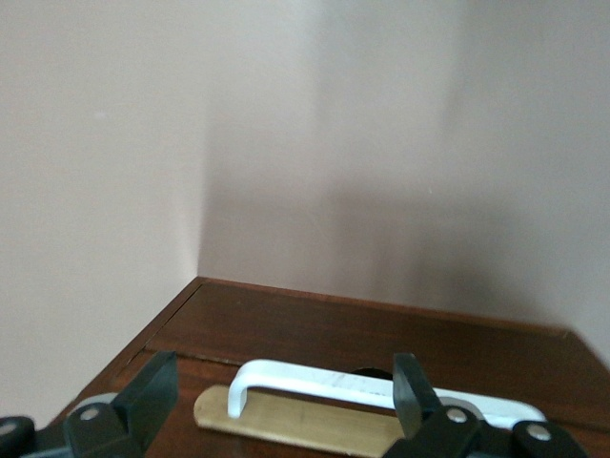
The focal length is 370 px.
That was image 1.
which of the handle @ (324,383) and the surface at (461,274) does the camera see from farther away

surface at (461,274)

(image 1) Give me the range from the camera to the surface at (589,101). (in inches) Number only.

10

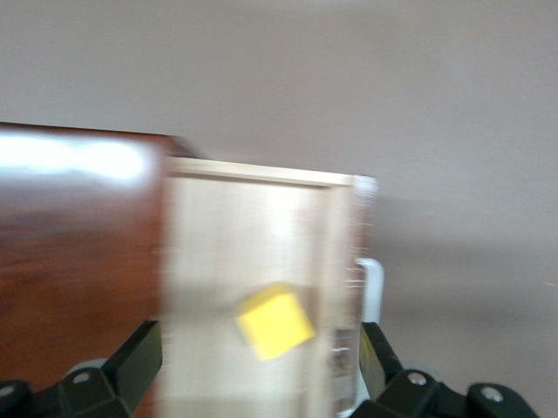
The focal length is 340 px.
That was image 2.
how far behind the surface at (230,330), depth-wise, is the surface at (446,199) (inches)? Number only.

5

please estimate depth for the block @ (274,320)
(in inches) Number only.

12

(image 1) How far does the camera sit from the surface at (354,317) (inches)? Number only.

12

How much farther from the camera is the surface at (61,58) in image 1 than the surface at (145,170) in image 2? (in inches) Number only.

2

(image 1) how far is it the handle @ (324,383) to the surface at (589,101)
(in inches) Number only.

10

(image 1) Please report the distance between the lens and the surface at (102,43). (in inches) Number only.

12

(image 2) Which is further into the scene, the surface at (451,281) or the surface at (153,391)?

surface at (451,281)

